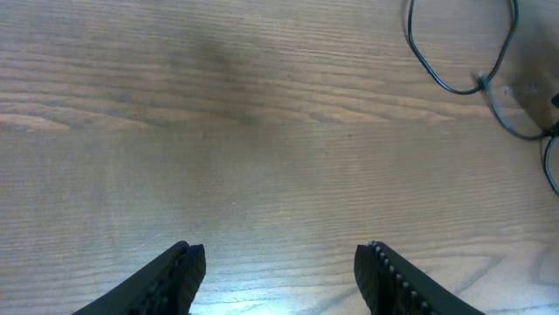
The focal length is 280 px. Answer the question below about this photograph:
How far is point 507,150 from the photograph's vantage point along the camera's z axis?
0.391 metres

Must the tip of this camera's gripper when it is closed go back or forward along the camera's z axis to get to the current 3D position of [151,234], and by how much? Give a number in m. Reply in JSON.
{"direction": "forward", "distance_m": 0.168}

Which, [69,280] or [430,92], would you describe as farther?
[430,92]

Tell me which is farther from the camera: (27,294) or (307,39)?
(307,39)

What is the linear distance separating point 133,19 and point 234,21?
10.8 cm

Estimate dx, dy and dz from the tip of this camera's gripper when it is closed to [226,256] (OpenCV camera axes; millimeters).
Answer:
(-53, 62, 181)

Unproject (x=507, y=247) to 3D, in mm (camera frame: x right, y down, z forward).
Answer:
(289, 114, 359)

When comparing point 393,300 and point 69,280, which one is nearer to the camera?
point 393,300

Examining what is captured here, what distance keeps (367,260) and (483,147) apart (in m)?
0.378

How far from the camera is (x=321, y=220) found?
12.07 inches

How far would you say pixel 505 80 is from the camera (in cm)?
41.7

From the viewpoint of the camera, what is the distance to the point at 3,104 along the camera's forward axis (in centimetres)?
25.6

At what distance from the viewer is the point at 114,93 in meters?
0.281

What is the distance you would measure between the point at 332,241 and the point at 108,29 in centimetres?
32.4

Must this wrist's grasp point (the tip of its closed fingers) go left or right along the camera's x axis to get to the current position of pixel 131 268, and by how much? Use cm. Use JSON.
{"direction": "left", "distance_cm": 13.5}

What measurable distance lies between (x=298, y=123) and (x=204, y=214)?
0.141 meters

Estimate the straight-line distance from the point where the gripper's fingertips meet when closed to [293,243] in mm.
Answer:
207

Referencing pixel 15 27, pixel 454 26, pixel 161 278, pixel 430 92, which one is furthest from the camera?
pixel 454 26

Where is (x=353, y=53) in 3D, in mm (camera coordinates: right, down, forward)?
(91, -133, 361)

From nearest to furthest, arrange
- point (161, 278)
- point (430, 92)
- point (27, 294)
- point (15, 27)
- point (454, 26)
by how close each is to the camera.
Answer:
point (161, 278) → point (27, 294) → point (15, 27) → point (430, 92) → point (454, 26)

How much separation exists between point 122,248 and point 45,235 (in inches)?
2.48

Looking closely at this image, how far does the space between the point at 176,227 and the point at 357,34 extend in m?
0.317

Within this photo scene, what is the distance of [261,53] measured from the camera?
0.329 metres

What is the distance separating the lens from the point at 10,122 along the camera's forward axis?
25.4cm

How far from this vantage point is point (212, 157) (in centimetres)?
29.2

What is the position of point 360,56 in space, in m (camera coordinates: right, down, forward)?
(0.100, -0.130, 0.362)

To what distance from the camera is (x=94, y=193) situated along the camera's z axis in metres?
0.259
